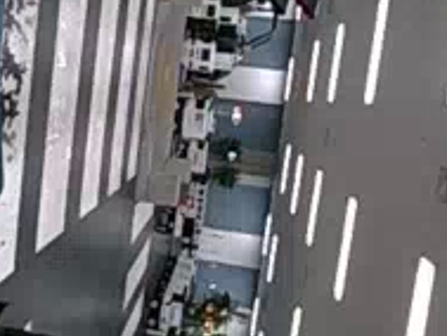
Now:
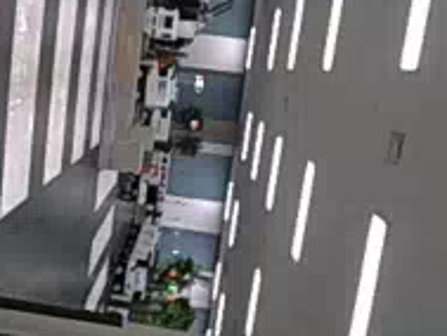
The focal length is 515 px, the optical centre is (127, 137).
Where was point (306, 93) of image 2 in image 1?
[347, 126]
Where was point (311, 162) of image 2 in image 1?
[352, 197]
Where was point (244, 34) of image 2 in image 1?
[283, 65]
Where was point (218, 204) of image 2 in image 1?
[256, 238]
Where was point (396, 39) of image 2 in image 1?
[441, 75]
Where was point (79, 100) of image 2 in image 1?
[116, 133]
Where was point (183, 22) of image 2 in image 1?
[220, 55]
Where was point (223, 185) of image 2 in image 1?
[261, 218]
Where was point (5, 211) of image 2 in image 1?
[42, 245]
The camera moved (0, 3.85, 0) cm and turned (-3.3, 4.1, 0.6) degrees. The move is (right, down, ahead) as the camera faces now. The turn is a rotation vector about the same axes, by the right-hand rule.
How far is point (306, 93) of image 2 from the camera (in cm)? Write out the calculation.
In image 1: (347, 126)
Lens distortion: small
Corrected for the turn = (347, 126) rotated by (3.3, -4.1, -0.6) degrees = (305, 95)
Parallax in y = 95 - 93 = 2 px, too small to triangulate
Depth by eye ≈ 722.0 cm
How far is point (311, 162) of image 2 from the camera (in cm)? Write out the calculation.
In image 1: (352, 197)
Lens distortion: small
Corrected for the turn = (352, 197) rotated by (3.3, -4.1, -0.6) degrees = (309, 164)
Parallax in x = 309 - 311 = -2 px, too small to triangulate
Depth by eye ≈ 649.8 cm
